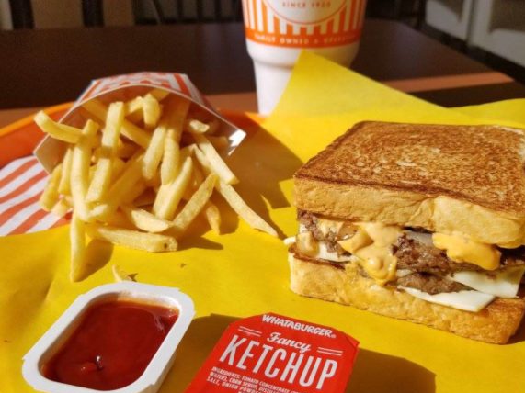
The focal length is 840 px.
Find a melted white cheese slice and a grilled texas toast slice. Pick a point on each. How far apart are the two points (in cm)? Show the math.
Melted white cheese slice: pixel (455, 298), depth ≈ 38.5 cm
Grilled texas toast slice: pixel (432, 179), depth ≈ 39.9 cm
Offset across the image ≈ 5.6 cm
Depth offset = 39.9 - 38.5 = 1.4 cm
Total distance = √(offset across the image² + depth offset²) = √(5.6² + 1.4²) = 5.8 cm
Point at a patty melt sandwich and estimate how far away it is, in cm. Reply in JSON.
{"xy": [425, 225], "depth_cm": 38.4}
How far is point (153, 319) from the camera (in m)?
0.364
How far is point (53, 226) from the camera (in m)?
0.461
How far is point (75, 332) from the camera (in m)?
0.355
